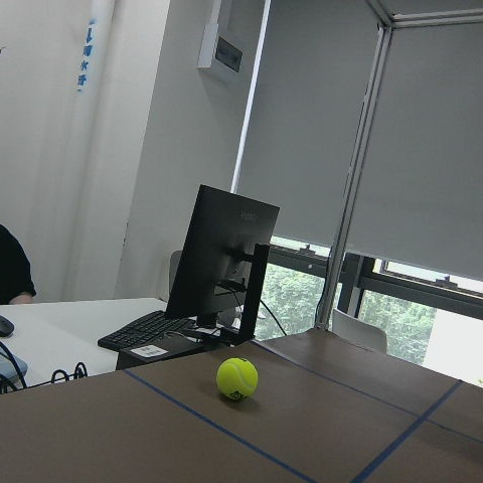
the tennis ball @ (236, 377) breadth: 66 millimeters
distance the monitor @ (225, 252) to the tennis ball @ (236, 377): 501 millimeters
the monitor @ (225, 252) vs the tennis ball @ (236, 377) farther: The monitor
